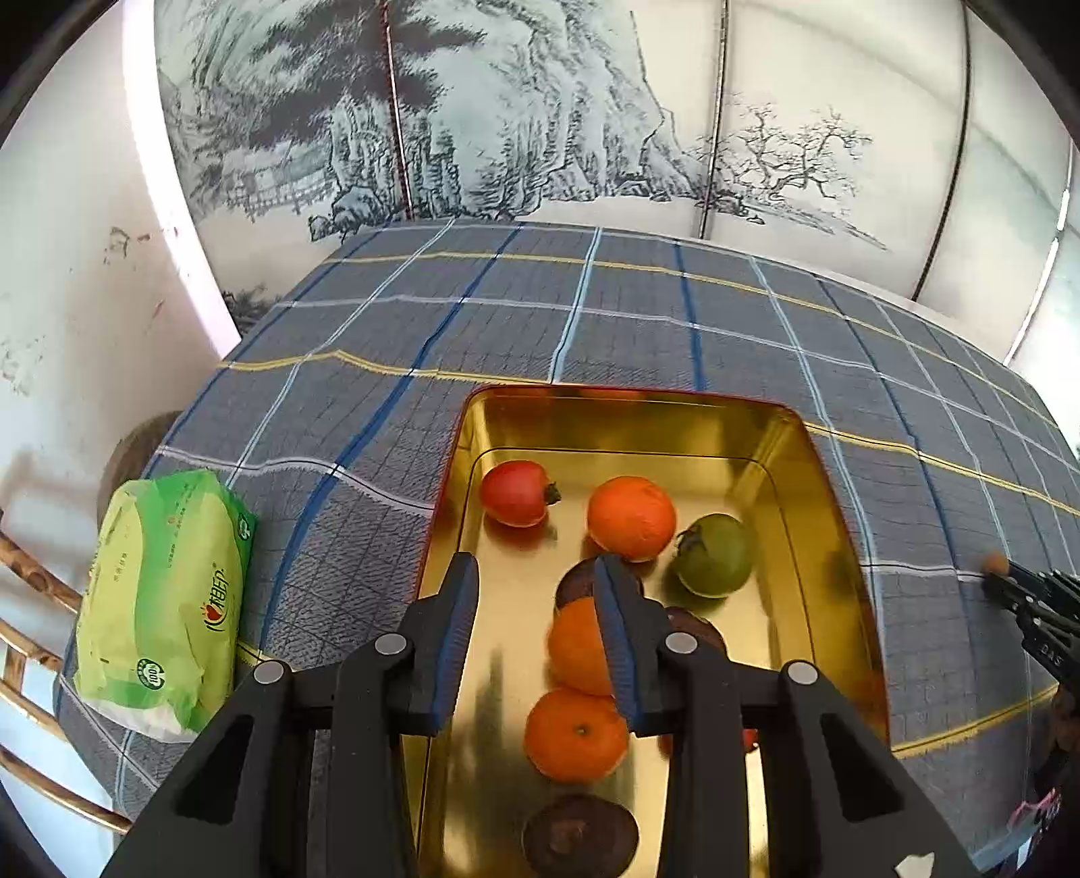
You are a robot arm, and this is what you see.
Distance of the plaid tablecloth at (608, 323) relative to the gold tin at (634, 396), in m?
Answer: 0.151m
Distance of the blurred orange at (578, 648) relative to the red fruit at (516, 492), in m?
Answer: 0.080m
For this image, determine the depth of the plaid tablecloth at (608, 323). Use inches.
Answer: 12.9in
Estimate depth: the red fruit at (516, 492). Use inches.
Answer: 7.4in
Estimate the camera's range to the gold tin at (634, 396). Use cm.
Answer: 20.2cm
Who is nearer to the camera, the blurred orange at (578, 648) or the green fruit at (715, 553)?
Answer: the blurred orange
